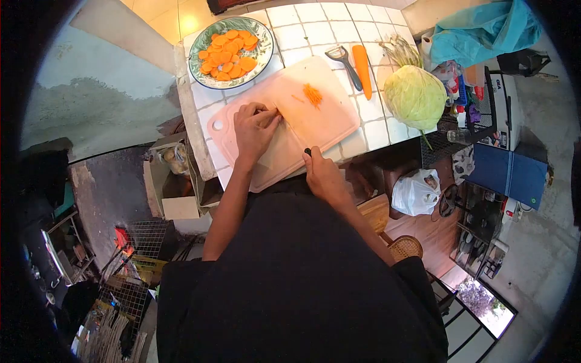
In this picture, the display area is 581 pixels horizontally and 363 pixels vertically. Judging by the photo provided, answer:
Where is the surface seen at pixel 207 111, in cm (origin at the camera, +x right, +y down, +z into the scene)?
(-23.7, -17.8, 39.6)

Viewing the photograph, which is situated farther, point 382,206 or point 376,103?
point 382,206

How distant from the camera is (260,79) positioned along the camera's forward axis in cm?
40.0

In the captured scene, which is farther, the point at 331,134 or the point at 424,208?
the point at 424,208

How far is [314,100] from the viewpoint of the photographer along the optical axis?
0.432 m

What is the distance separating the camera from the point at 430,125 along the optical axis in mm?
413

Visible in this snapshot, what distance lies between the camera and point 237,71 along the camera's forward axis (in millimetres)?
376

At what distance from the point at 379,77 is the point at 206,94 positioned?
48.8 centimetres

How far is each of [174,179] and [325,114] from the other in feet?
2.620

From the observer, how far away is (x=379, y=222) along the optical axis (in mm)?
1247

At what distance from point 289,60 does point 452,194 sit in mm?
2703

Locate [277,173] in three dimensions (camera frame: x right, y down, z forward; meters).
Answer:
(-0.064, -0.023, 0.470)

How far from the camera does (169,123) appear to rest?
2.520 ft

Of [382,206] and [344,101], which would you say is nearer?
[344,101]

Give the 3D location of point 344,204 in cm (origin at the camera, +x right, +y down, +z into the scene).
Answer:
(8.9, 4.6, 38.5)

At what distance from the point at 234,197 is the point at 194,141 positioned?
8.01 inches

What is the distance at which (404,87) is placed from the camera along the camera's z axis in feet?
1.251

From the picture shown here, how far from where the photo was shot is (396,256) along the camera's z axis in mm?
1027

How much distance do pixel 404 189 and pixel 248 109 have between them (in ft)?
3.581

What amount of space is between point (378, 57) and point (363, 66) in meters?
0.097

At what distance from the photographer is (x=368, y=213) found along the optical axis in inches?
47.09
